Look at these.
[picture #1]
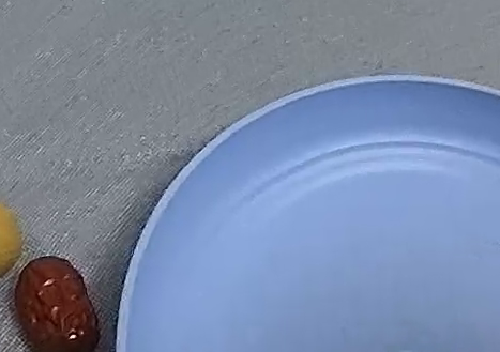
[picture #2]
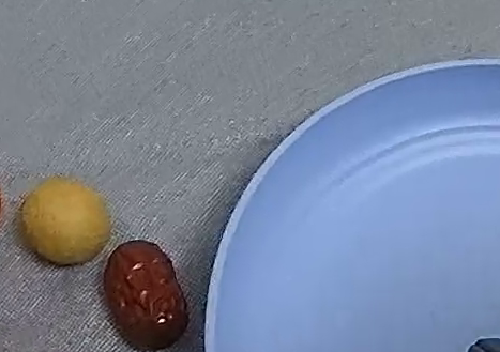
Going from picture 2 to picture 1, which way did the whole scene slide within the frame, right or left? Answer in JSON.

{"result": "left"}

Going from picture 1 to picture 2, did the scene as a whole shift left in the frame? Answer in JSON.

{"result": "no"}

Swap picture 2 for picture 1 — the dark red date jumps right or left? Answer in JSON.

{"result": "left"}

